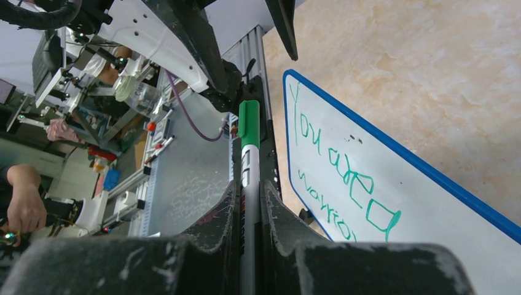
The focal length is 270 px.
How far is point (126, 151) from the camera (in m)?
3.429
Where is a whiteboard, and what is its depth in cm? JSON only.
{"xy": [376, 196], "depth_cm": 23.0}
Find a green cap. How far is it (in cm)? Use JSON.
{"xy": [250, 107], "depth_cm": 17.6}
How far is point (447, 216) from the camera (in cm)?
16.8
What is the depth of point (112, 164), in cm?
367.2
